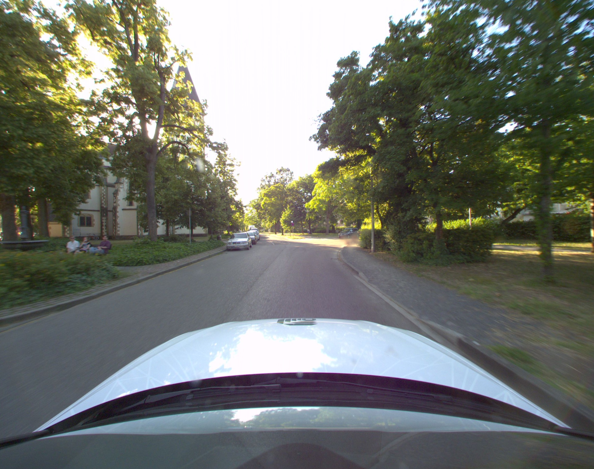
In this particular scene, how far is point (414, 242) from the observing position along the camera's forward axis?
9896mm

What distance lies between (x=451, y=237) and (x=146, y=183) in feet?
53.9

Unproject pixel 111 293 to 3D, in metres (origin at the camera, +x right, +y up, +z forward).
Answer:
(-4.87, -1.52, 6.22)

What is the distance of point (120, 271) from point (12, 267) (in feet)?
8.65

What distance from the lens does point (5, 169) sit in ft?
31.1

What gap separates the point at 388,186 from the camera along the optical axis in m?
9.10

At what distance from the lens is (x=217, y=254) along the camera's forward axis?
1651 cm

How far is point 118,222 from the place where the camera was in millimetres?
37806

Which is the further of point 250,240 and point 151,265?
point 250,240

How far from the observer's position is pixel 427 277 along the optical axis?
22.5 feet

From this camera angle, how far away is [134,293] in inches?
242

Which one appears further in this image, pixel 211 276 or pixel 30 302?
pixel 211 276

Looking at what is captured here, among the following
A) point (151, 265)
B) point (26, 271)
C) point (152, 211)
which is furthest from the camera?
point (152, 211)

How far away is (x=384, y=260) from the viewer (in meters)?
10.6

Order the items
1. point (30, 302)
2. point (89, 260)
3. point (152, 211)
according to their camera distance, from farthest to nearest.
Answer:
point (152, 211) → point (89, 260) → point (30, 302)

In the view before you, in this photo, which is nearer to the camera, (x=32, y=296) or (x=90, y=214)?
(x=32, y=296)

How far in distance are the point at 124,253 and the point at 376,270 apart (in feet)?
38.6

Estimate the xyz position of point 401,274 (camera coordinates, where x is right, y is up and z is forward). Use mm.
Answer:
(3220, -1219, 7458)

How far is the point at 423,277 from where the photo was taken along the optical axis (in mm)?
6919

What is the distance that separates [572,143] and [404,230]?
6094 mm

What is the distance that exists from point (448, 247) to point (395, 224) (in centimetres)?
245

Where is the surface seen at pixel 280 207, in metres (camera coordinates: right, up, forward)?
(-4.14, 6.80, 59.35)

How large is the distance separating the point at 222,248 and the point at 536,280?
60.7ft
